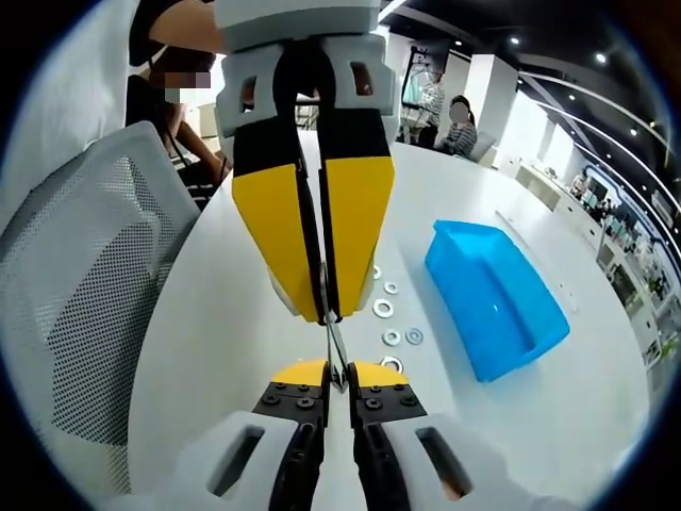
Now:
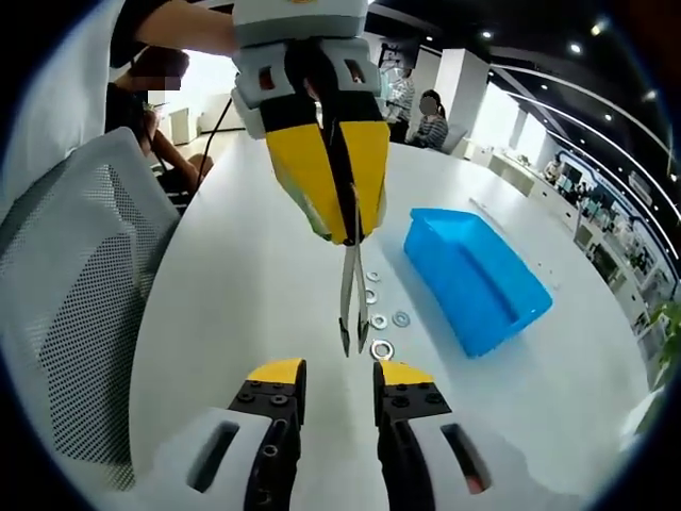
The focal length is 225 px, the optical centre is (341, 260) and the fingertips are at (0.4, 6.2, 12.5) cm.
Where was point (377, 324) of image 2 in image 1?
[389, 340]
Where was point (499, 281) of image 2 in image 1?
[518, 302]
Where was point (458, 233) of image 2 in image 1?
[480, 248]
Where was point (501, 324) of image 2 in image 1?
[516, 349]
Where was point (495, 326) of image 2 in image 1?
[509, 351]
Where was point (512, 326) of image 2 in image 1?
[528, 353]
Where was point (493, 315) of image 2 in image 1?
[508, 339]
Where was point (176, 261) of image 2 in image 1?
[190, 260]
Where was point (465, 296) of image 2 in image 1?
[482, 318]
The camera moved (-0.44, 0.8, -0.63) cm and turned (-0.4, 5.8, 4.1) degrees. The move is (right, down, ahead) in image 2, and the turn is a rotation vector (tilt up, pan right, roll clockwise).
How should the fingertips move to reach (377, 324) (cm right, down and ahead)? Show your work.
In image 1: (389, 340)
Lens distortion: too large to triangulate
Depth ~ 17.9 cm
Right of the camera ~ 3.0 cm
Down from the camera ~ 5.3 cm
Offset = (right, down, depth) - fingertips = (3.0, 5.3, 17.9) - (0.4, 6.2, 12.5) = (2.6, -0.9, 5.4) cm
Is that point where the fingertips would close? no
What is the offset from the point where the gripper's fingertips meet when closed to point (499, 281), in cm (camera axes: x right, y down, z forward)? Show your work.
In image 1: (518, 302)
Lens distortion: too large to triangulate
Depth ~ 23.0 cm
Right of the camera ~ 19.7 cm
Down from the camera ~ 2.6 cm
Offset = (right, down, depth) - fingertips = (19.7, 2.6, 23.0) - (0.4, 6.2, 12.5) = (19.3, -3.6, 10.5) cm
Is that point where the fingertips would close? no
